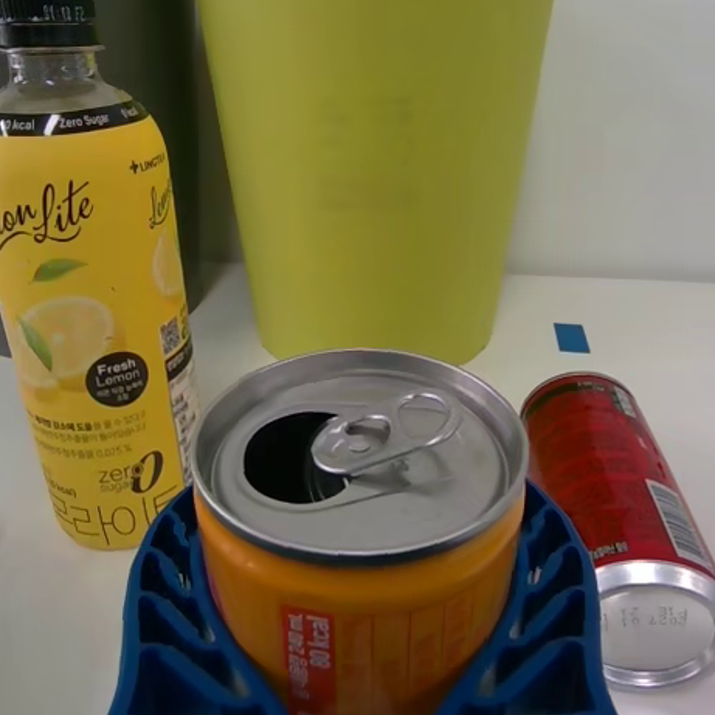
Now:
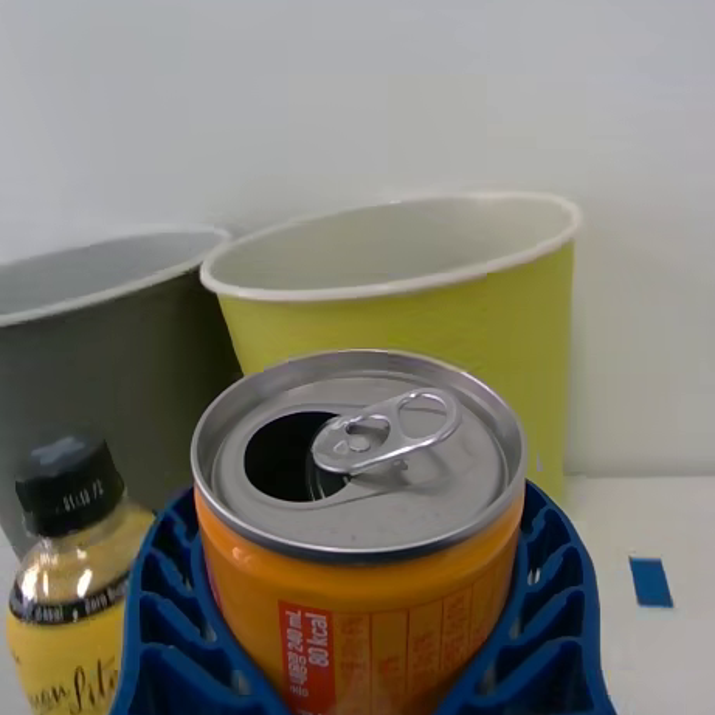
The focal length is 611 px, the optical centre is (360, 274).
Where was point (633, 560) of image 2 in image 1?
[557, 324]
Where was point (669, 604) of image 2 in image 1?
[586, 351]
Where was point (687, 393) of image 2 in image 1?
[625, 194]
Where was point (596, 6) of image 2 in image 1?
out of view
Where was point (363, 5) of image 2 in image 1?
out of view
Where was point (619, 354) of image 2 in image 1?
[570, 147]
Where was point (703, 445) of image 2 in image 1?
[629, 250]
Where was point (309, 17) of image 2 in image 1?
out of view
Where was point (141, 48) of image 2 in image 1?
out of view
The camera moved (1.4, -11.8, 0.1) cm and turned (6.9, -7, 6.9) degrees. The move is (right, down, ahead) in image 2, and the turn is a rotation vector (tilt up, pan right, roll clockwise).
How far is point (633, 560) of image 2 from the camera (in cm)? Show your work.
In image 1: (557, 324)
Lens distortion: small
With the camera's turn undone = (557, 324) rotated by (-6.9, 7, -6.9) degrees = (657, 373)
Disparity in y = 373 - 560 = -187 px
Pixels from centre = 373 - 274 = 99 px
Depth = (focal length × move down - pixels from centre × move ahead) / disparity = (611 × (-11.8) - 99 × 0.1) / (-187) = (-7209.8 - 9.9) / (-187) = -7219.7 / (-187) = 38.6 cm
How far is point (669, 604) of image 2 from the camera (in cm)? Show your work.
In image 1: (586, 351)
Lens distortion: small
With the camera's turn undone = (586, 351) rotated by (-6.9, 7, -6.9) degrees = (694, 399)
Disparity in y = 399 - 604 = -205 px
Pixels from centre = 399 - 274 = 125 px
Depth = (focal length × move down - pixels from centre × move ahead) / disparity = (611 × (-11.8) - 125 × 0.1) / (-205) = (-7209.8 - 12.5) / (-205) = -7222.3 / (-205) = 35.2 cm
